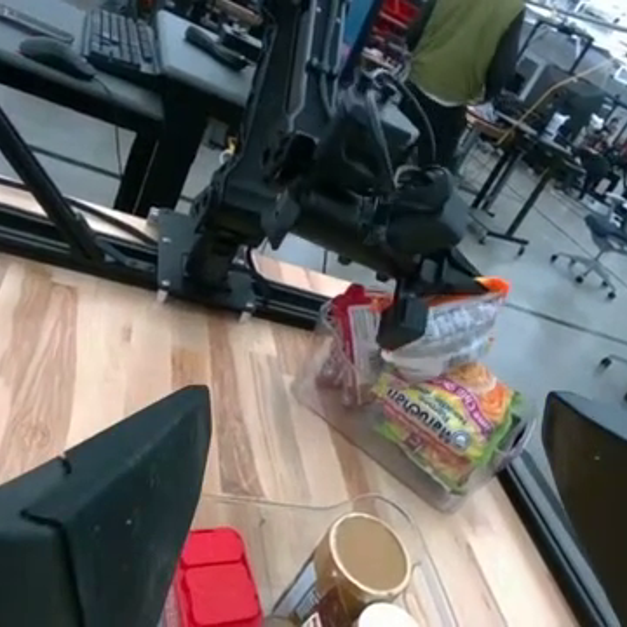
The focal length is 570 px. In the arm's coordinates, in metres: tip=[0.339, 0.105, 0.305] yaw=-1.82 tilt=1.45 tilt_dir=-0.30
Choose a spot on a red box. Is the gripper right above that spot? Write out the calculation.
Red box: at (213, 582)
Spot straight below the gripper: below the picture
Gap right in the picture ≈ 0.020 m
Gap up in the picture ≈ 0.127 m
Picture right, in the arm's axes = (cos(yaw), sin(yaw)) = (cos(-1.82), sin(-1.82)) = (-0.247, -0.969)
Picture up, in the arm's axes = (-sin(yaw), cos(yaw)) = (0.969, -0.247)
Move = gap right × picture right + gap up × picture up = 0.020 × (-0.247, -0.969) + 0.127 × (0.969, -0.247) = (0.118, -0.051) m
Target = tip + move = (0.339, 0.105) + (0.118, -0.051) = (0.457, 0.054) m
Distance to move = √(0.118² + (-0.051)²) = 0.129 m
Lined up (within 0.02 m)? 0.129 ≥ 0.02, so no
